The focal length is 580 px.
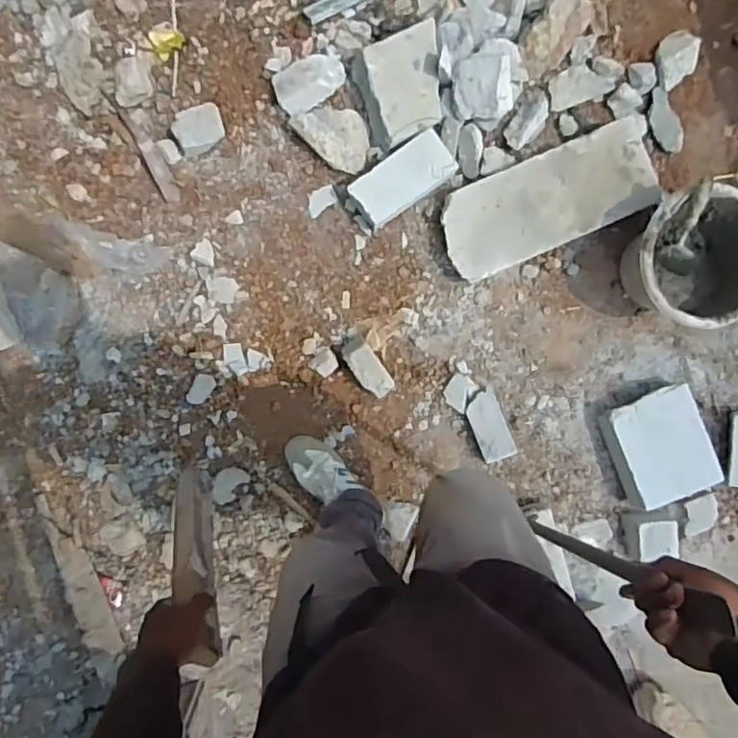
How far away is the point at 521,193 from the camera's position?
4.207 feet

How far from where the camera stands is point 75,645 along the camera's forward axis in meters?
1.307

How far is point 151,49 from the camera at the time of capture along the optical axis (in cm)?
131.2

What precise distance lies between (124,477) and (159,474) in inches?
3.11

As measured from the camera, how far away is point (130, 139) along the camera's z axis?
1.325 m

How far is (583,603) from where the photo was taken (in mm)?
1359

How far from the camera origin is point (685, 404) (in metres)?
1.345

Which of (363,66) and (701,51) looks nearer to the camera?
(363,66)

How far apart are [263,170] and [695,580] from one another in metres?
1.168

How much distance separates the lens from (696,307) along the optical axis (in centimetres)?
126.4

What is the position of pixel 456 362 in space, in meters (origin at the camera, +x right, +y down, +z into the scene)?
(0.207, -0.015, 1.369)

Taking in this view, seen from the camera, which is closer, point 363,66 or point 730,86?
point 363,66

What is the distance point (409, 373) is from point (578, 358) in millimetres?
400

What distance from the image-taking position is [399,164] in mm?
1262

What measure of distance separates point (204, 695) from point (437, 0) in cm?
166.9

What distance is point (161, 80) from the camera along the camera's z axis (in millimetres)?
1312

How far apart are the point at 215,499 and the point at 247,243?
595 mm

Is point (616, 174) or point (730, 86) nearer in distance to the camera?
point (616, 174)

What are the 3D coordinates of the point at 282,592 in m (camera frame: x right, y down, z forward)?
(-0.114, 0.295, 0.768)

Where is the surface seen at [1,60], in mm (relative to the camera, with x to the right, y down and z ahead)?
(-831, -698, 1314)

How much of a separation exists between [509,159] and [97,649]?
1448mm
